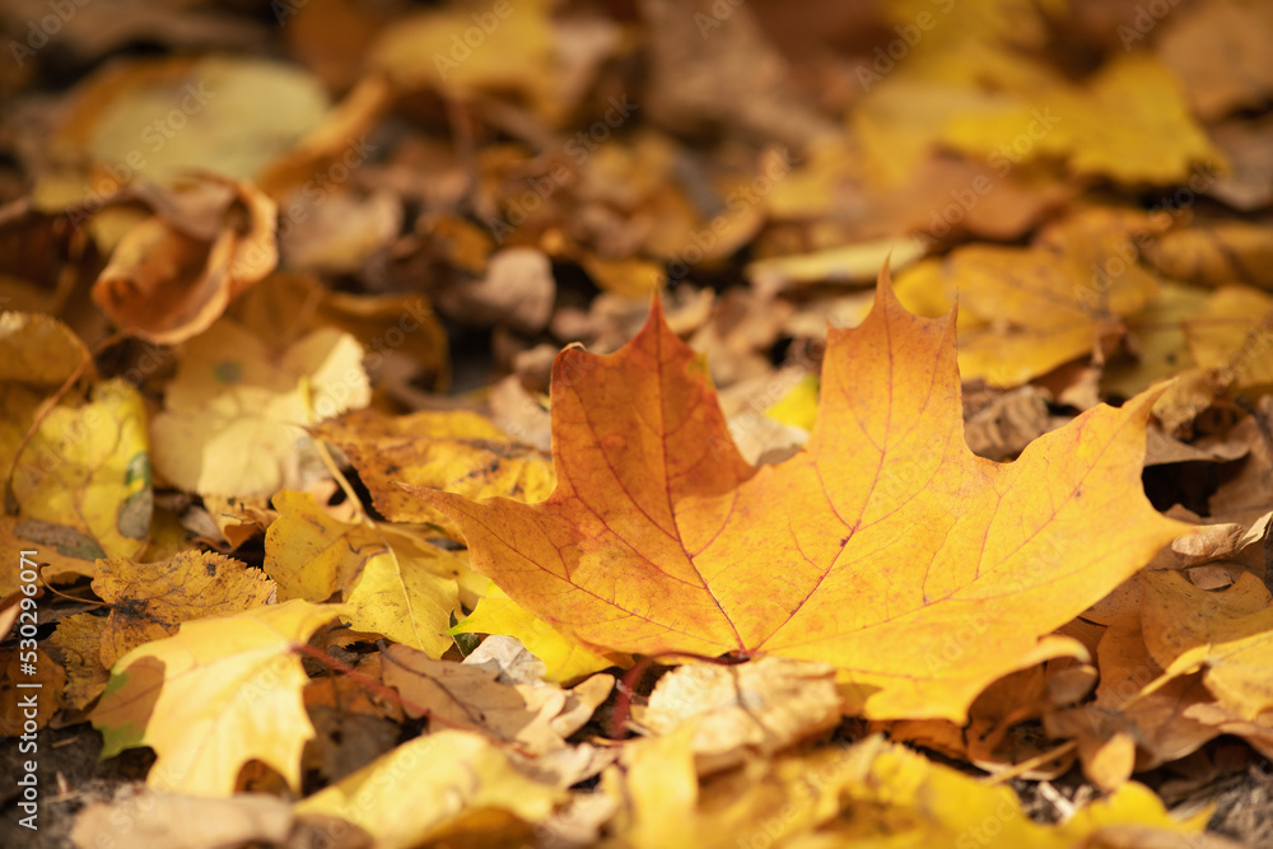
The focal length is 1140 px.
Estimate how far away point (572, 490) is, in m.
0.237
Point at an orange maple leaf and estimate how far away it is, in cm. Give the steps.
Location: (822, 521)
Opposite edges: (421, 495), (1173, 533)
Span in pixels = √((1173 - 421)² + (533 - 495)²) = 753 px
Actual span ≈ 15.5 cm
Depth = focal length × actual span / span in pixels = 1140 × 15.5 / 753 = 23.5 cm
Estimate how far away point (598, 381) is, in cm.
23.2
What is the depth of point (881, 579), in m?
0.234
